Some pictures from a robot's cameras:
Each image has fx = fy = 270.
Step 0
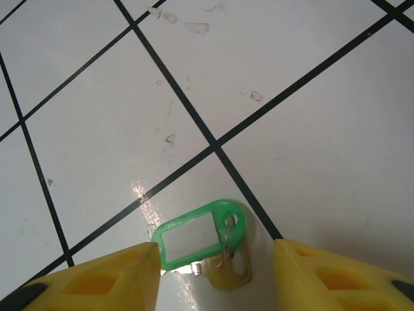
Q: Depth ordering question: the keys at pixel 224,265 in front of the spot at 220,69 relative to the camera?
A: yes
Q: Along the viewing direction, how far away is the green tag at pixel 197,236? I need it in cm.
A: 12.4
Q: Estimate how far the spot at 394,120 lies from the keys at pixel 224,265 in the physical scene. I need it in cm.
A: 9.4
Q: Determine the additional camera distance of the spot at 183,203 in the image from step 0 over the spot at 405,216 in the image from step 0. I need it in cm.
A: 3.1
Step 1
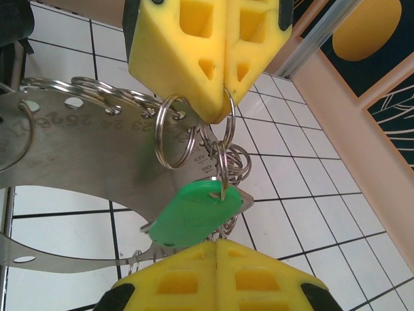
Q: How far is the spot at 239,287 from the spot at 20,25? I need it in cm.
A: 33.4
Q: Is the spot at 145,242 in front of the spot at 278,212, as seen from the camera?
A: yes
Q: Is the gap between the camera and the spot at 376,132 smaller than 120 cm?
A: yes
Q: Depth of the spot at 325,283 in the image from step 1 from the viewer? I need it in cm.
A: 42.8
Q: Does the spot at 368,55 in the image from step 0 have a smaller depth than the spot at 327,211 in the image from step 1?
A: yes
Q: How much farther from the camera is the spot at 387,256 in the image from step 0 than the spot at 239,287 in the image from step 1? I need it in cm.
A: 3.1
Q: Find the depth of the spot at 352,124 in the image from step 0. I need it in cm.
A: 11.4
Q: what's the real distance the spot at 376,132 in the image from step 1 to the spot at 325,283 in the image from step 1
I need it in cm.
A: 43.6
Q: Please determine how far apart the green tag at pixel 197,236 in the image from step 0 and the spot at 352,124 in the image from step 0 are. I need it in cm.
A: 8.4
